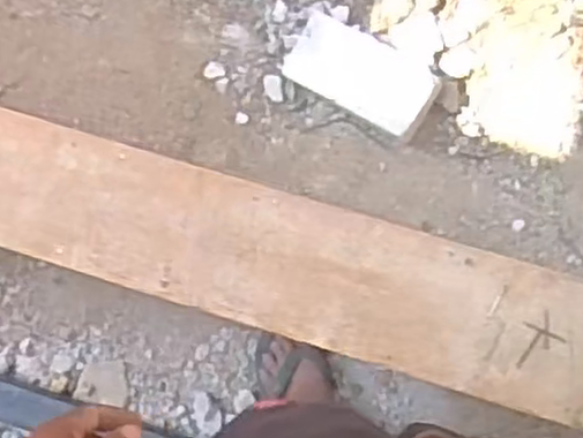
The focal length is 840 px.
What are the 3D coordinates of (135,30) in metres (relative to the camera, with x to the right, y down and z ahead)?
(-0.215, -0.260, 1.173)

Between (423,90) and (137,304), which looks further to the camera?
(137,304)

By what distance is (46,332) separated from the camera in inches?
47.77

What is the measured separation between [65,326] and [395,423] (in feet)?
1.63

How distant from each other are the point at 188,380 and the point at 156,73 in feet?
1.45

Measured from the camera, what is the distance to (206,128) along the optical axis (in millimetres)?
1180

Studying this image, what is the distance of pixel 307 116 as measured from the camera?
3.833ft

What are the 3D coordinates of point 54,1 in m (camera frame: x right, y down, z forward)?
(-0.330, -0.302, 1.187)

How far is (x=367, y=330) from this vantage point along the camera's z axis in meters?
1.01

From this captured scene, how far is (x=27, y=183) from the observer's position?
1064 mm

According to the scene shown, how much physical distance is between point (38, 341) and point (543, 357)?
2.324 feet

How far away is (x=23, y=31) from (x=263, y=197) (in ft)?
1.46

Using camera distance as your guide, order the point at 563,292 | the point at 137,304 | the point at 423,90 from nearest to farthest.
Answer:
1. the point at 563,292
2. the point at 423,90
3. the point at 137,304

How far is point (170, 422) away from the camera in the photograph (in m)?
1.21

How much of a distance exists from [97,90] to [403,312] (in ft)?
1.75

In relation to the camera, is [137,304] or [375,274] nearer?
[375,274]

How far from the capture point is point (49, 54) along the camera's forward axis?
1.19 metres

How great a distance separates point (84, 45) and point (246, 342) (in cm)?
47.6

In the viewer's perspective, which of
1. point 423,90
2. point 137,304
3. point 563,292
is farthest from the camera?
point 137,304

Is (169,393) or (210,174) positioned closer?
(210,174)

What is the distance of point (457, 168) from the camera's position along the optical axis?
1.14 metres

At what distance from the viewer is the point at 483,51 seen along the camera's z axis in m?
1.12

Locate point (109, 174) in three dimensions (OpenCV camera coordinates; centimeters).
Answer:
(-23.0, -5.6, 106.1)
